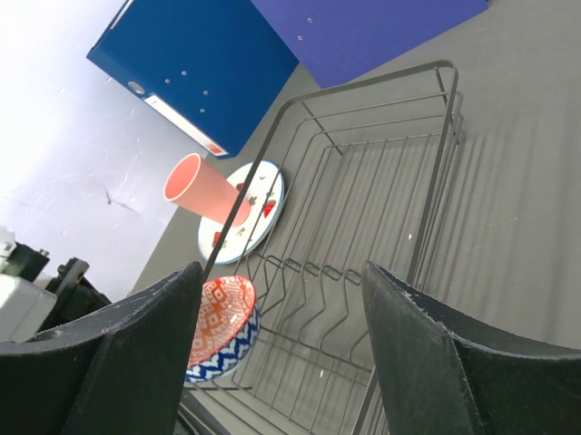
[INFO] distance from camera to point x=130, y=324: 82 mm.
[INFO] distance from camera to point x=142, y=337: 85 mm.
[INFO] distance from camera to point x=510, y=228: 346 mm.
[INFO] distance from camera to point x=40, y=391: 52 mm.
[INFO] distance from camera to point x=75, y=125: 746 mm.
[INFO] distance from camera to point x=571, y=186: 330 mm.
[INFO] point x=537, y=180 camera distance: 351 mm.
